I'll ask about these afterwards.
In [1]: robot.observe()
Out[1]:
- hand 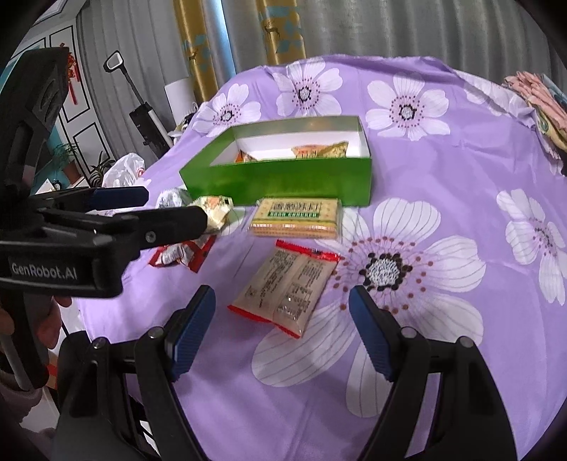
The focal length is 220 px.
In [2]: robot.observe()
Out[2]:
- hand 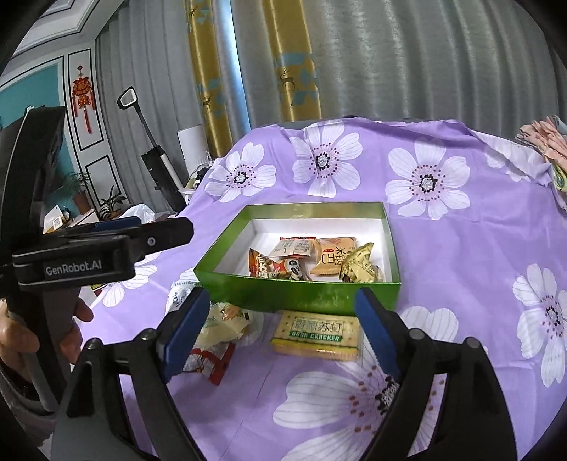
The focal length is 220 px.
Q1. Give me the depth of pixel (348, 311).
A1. approximately 9.6 inches

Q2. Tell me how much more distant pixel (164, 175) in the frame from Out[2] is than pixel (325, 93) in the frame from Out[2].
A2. approximately 14.8 inches

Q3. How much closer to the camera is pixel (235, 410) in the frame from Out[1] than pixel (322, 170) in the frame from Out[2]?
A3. 18.7 inches

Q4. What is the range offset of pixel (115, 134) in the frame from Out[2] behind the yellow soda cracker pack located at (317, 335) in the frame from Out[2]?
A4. approximately 51.9 inches

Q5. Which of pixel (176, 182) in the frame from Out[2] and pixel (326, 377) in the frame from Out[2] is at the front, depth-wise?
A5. pixel (326, 377) in the frame from Out[2]

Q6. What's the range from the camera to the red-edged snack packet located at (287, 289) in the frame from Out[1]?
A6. approximately 7.1 inches

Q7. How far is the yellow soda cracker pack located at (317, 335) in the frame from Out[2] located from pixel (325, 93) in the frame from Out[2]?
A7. approximately 40.2 inches

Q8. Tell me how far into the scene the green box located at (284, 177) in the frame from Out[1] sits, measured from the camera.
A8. approximately 10.3 inches

